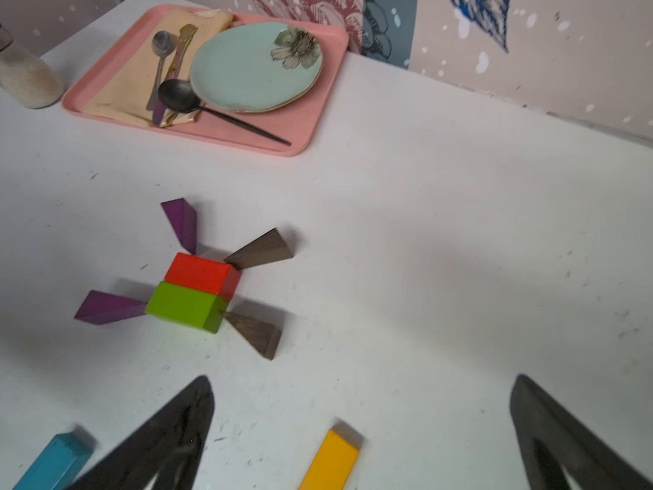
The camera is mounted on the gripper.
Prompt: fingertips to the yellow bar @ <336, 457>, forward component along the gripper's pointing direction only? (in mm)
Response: 71 mm

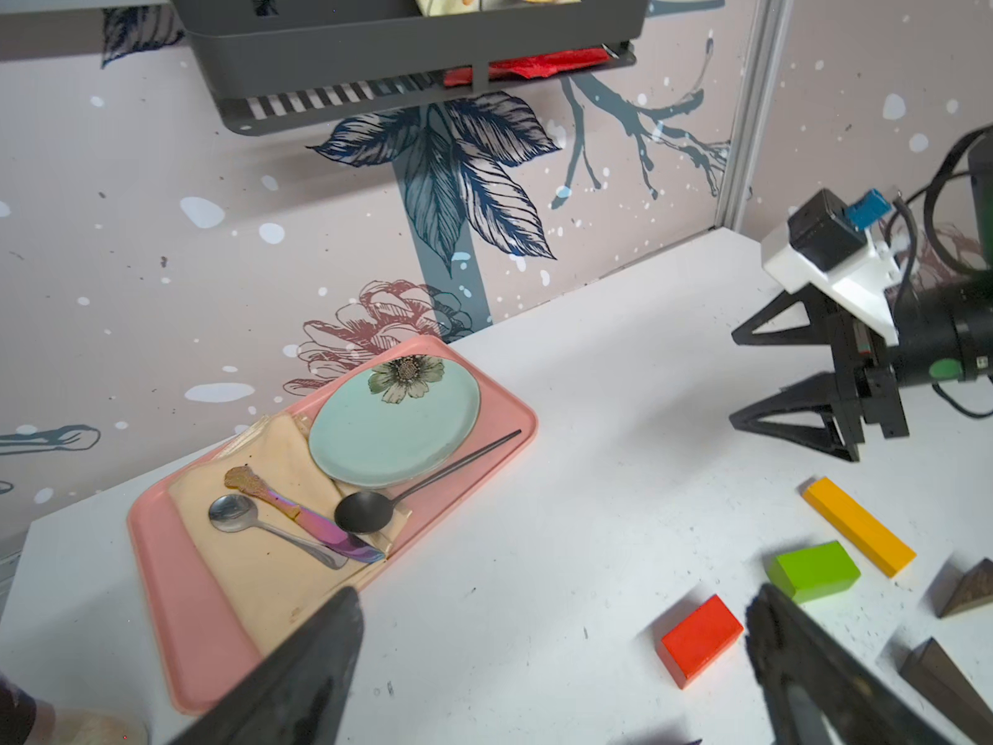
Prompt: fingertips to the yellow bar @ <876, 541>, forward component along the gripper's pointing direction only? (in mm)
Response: 208 mm

